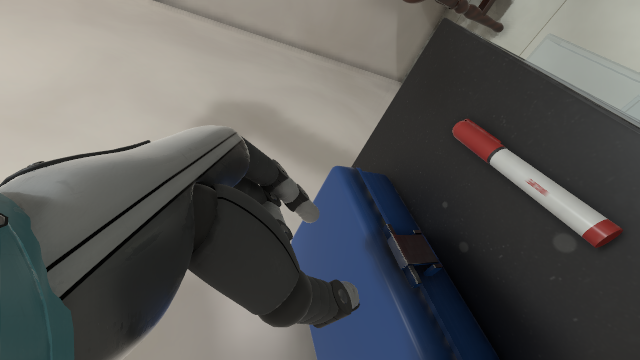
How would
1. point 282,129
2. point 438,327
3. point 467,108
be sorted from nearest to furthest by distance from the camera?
1. point 438,327
2. point 467,108
3. point 282,129

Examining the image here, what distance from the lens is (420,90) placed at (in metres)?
0.321

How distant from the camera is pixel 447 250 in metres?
0.271

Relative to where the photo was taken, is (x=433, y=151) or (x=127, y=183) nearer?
(x=127, y=183)

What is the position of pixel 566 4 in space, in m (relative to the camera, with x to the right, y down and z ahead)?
(0.842, -0.600, 0.934)

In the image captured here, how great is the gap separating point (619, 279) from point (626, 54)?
1039 mm

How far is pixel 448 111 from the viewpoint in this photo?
0.284 meters

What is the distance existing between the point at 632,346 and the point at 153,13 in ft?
4.287

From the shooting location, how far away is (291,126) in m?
0.780

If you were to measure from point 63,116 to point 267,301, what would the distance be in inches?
24.53

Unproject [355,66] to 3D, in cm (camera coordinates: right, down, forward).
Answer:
(19.1, -61.2, 147.4)

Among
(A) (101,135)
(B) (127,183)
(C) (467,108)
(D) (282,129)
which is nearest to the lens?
(B) (127,183)

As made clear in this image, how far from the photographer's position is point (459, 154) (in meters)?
0.269

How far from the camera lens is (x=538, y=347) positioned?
0.199 metres

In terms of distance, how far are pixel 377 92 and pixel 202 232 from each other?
134.5 centimetres

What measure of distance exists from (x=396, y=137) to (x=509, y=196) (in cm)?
15.4

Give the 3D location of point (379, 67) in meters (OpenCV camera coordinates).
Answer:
(0.330, -0.625, 1.517)

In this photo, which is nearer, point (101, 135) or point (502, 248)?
point (502, 248)

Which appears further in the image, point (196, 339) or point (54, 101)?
point (54, 101)

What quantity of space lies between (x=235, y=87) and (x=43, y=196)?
0.836 meters

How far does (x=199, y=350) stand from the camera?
328 mm

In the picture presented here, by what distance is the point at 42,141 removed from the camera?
1.456 feet

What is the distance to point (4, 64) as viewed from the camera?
0.529 meters
